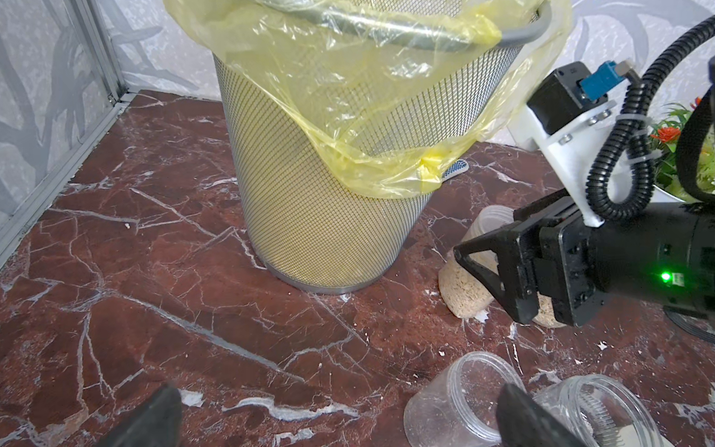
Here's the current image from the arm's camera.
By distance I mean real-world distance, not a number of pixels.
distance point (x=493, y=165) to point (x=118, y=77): 0.71 m
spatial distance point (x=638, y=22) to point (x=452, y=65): 0.63 m
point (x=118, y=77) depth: 0.55 m
